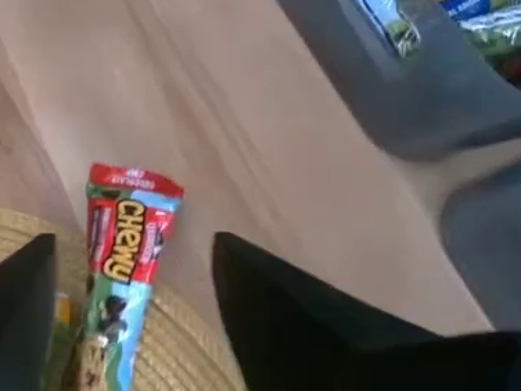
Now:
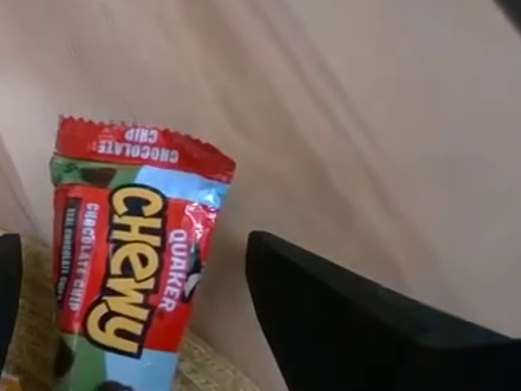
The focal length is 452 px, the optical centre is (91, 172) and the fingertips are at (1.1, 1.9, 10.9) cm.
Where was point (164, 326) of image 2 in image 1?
[142, 270]
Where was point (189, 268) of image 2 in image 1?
[156, 242]
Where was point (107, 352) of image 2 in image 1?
[113, 281]
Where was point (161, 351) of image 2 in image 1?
[141, 282]
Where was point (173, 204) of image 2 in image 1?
[149, 209]
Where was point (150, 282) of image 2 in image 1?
[135, 248]
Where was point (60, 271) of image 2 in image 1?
[90, 241]
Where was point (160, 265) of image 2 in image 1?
[141, 240]
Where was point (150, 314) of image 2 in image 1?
[135, 263]
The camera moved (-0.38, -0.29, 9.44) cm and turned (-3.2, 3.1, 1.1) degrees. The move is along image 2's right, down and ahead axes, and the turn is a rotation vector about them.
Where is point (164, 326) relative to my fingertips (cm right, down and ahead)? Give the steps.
Same point in image 1: (142, 270)
Lens distortion: small
Without the rotation = (142, 270) rotated by (3.2, -3.1, -1.1) degrees = (119, 243)
Shift in y = 243 − 326 = -83 px
Pixels from centre = 243 − 172 = 71 px
Depth = (focal length × move down − pixels from centre × move ahead) ÷ shift = (452 × (-0.29) − 71 × 9.44) ÷ (-83) = (-131.08 − 670.24) ÷ (-83) = -801.32 ÷ (-83) = 9.7 cm
Right of the camera = (x − centre x) × depth ÷ focal length = (164 − 91) × 9.7 ÷ 452 = 1.6 cm
Down from the camera = (y − centre y) × depth ÷ focal length = (326 − 172) × 9.7 ÷ 452 = 3.3 cm
Offset = (right, down, depth) − fingertips = (1.6, 3.3, 9.7) − (1.1, 1.9, 10.9) = (0.5, 1.4, -1.2) cm
If I closed now, would that point be between the fingertips? yes
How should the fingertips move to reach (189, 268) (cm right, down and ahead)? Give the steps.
Same point in image 1: (156, 242)
Lens distortion: small
Without the rotation = (156, 242) rotated by (3.2, -3.1, -1.1) degrees = (132, 215)
Shift in x = 132 − 189 = -57 px
Pixels from centre = 132 − 91 = 41 px
Depth = (focal length × move right − pixels from centre × move ahead) ÷ shift = (452 × (-0.38) − 41 × 9.44) ÷ (-57) = (-171.76 − 387.04) ÷ (-57) = -558.8 ÷ (-57) = 9.8 cm
Right of the camera = (x − centre x) × depth ÷ focal length = (189 − 91) × 9.8 ÷ 452 = 2.1 cm
Down from the camera = (y − centre y) × depth ÷ focal length = (268 − 172) × 9.8 ÷ 452 = 2.1 cm
Offset = (right, down, depth) − fingertips = (2.1, 2.1, 9.8) − (1.1, 1.9, 10.9) = (1.0, 0.2, -1.1) cm
If I closed now, would that point be between the fingertips? yes
